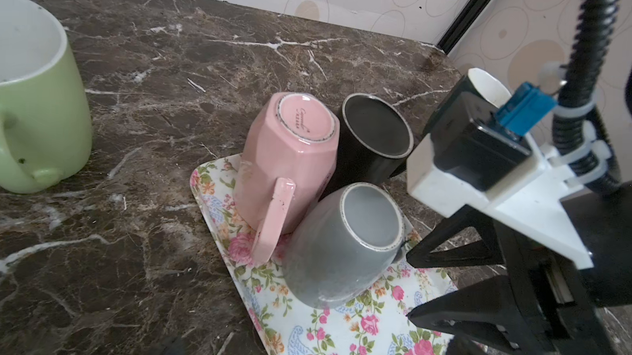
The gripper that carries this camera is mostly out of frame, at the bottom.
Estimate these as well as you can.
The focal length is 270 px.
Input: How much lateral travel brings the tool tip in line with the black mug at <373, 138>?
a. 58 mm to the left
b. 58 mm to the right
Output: b
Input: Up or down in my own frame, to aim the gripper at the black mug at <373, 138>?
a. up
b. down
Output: a
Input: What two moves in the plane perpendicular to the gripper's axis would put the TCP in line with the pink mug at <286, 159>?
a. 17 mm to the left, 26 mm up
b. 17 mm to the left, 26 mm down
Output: a
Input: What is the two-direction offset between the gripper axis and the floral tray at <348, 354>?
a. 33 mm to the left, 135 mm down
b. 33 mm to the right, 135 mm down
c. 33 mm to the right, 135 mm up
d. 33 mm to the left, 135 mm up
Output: b
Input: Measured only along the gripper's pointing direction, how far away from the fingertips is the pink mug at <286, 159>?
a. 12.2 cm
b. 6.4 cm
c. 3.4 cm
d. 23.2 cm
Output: a
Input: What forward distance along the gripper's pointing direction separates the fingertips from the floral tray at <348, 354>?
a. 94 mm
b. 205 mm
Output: a
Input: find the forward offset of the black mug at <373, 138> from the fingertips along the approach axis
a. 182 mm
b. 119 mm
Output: a
